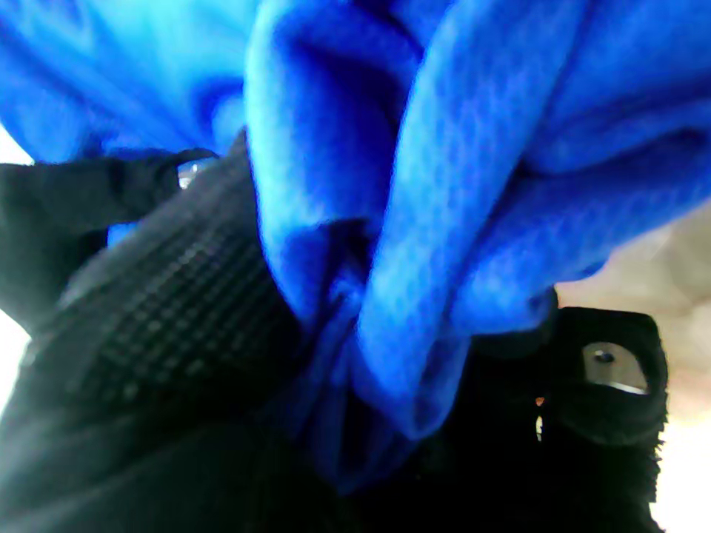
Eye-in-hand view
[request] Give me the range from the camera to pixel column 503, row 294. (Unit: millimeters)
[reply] 62 mm
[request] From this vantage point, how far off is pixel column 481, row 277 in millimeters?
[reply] 63 mm
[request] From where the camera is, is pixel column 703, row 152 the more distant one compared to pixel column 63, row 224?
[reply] no
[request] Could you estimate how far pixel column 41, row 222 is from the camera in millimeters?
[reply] 146 mm
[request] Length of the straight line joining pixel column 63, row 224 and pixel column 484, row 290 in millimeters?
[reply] 153 mm
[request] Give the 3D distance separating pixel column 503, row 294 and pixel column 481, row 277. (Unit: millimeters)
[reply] 4 mm
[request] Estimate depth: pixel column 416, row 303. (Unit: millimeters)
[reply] 64 mm
